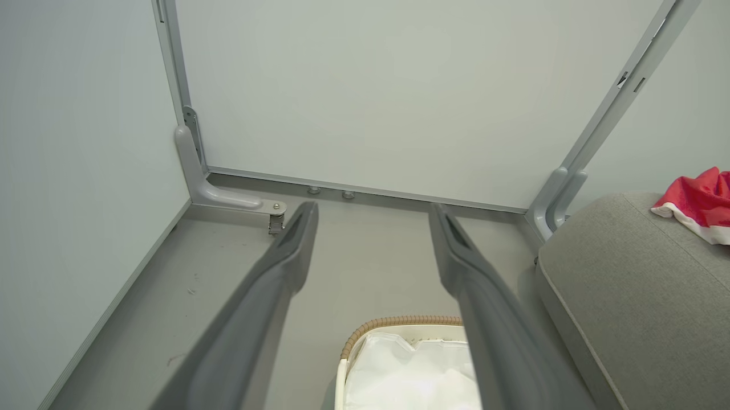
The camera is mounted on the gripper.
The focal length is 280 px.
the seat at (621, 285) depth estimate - 0.44 metres
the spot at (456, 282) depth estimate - 0.09 metres
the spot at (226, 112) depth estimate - 0.66 metres
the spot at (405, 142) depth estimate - 0.71 metres
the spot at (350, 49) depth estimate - 0.58 metres
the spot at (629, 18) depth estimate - 0.53 metres
